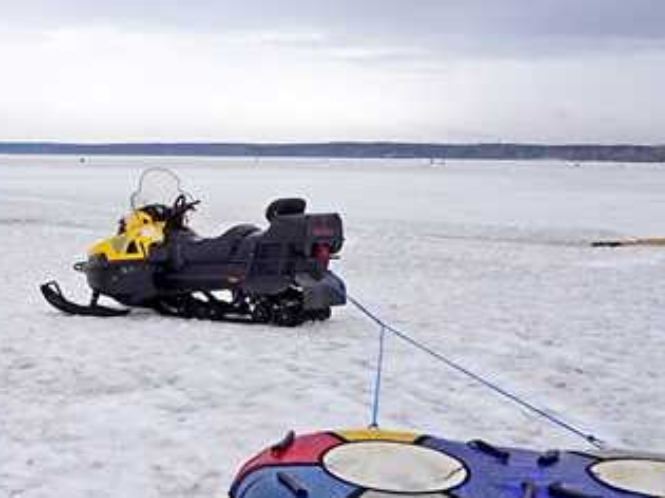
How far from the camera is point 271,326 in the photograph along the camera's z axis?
30.0 feet

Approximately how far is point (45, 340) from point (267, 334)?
218 cm

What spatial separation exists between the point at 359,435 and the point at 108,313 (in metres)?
5.73

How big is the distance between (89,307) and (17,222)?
13.0 metres

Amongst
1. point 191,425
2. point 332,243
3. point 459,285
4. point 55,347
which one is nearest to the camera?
point 191,425

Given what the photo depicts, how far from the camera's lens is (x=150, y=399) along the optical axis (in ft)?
20.5

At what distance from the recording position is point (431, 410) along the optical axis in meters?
6.35

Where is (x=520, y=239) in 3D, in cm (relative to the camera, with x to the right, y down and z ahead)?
(392, -20, 1967)

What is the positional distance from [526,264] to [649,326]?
5.26 metres

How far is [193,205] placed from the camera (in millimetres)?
9260

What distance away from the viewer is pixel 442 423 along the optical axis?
6.05m

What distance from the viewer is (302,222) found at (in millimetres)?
9175

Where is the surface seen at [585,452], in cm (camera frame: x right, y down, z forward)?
(120, 99, 451)

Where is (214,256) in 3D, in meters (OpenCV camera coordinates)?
(-1.29, 0.08, 9.42)

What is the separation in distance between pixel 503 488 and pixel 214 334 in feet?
17.0

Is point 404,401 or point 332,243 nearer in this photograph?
point 404,401

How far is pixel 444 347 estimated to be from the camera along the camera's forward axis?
27.7 feet

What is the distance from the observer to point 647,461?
428 cm

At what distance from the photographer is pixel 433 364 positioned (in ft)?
25.4

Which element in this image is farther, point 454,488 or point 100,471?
point 100,471

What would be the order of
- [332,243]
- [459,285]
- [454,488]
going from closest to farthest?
[454,488], [332,243], [459,285]

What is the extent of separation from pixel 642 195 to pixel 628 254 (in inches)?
975

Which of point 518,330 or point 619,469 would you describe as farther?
point 518,330
